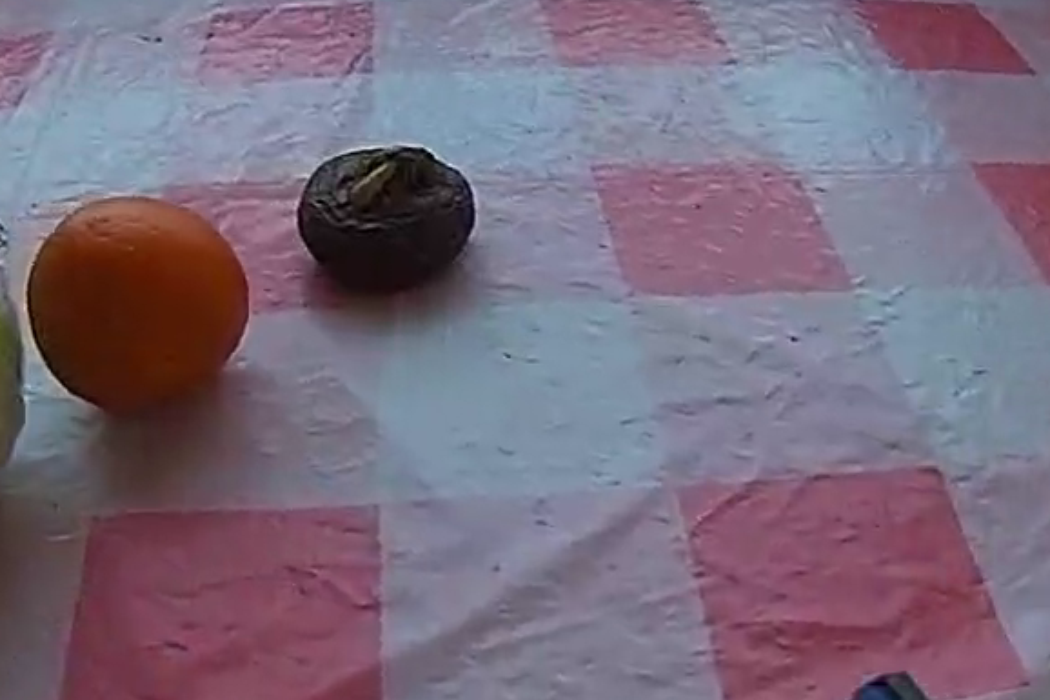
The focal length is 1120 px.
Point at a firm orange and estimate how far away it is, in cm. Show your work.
Position in the image: (137, 299)
Edge pixels: (53, 369), (218, 232)
Apparent size = sqrt((218 - 53)^2 + (369 - 232)^2) = 214 px
True size ≈ 4.2 cm
Depth = focal length * true size / apparent size = 1120 * 4.2 / 214 = 22.0 cm
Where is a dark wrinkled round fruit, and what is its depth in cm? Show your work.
Position in the image: (389, 217)
Edge pixels: (298, 220), (475, 220)
Apparent size = 475 - 298 = 177 px
True size ≈ 4.0 cm
Depth = focal length * true size / apparent size = 1120 * 4.0 / 177 = 25.3 cm
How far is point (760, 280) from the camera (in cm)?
25.5
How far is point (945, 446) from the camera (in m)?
0.214
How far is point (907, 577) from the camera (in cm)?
19.2
